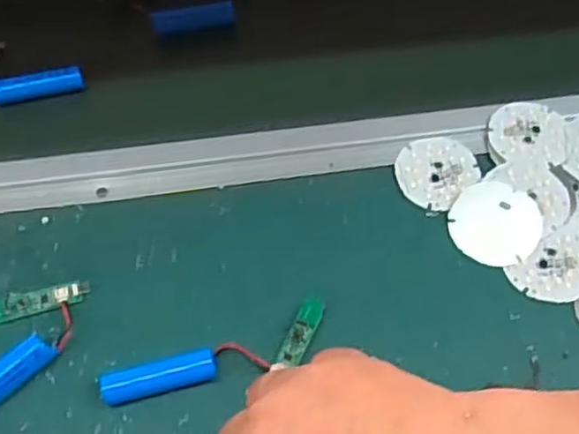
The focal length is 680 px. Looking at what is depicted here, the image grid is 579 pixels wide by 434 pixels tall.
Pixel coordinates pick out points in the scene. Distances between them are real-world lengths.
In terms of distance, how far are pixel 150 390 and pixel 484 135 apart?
0.302 metres

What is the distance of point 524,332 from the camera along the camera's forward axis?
17.06 inches

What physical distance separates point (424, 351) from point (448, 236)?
0.087 meters

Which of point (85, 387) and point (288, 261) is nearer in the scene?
point (85, 387)

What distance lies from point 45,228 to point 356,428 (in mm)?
341

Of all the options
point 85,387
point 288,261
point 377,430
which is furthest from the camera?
point 288,261

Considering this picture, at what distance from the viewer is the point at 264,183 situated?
49.6cm

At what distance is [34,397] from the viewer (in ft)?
1.349

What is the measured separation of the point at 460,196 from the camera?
0.486m

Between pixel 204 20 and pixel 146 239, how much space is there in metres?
0.208

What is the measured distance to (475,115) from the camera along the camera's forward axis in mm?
526

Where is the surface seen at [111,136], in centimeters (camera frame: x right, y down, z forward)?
(-15.1, -6.8, 58.1)

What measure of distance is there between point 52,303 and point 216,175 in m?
0.144

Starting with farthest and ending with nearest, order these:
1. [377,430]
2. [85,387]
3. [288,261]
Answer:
[288,261] > [85,387] > [377,430]

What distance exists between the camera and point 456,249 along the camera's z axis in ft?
1.531

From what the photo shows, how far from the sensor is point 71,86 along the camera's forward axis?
0.532 m

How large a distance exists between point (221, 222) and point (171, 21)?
0.194 meters

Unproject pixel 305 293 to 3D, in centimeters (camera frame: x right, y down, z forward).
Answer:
(1.1, 5.0, 44.5)

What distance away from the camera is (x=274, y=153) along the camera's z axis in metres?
0.510

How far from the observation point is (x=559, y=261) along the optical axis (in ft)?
1.503

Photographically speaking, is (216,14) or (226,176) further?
(216,14)

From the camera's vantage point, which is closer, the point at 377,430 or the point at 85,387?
the point at 377,430

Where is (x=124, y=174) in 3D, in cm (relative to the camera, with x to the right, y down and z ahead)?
(-11.9, -3.1, 49.7)
